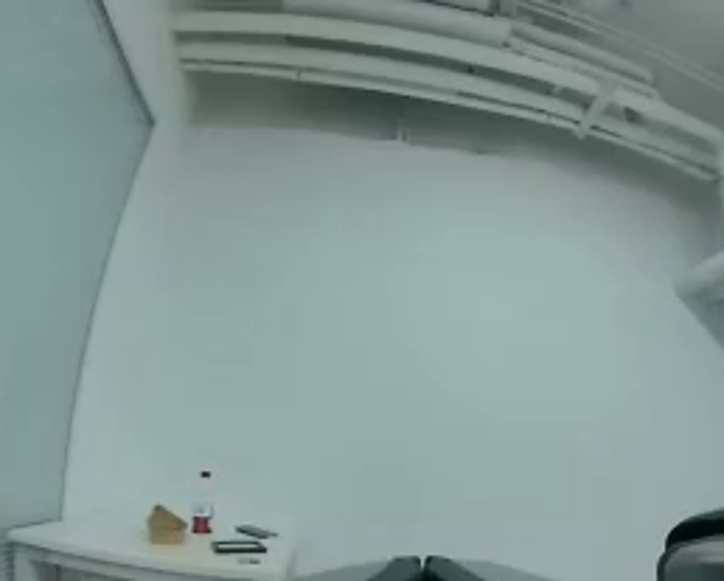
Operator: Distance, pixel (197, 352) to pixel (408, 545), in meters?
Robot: ~1.151 m.
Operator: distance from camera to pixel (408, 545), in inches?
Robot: ~57.9 in.
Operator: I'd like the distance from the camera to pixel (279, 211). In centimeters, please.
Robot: ~195.2 cm.
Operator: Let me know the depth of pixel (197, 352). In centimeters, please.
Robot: ~168.4 cm.
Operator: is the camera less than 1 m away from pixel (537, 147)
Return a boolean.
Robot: False
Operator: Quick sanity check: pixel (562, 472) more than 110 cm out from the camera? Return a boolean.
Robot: True
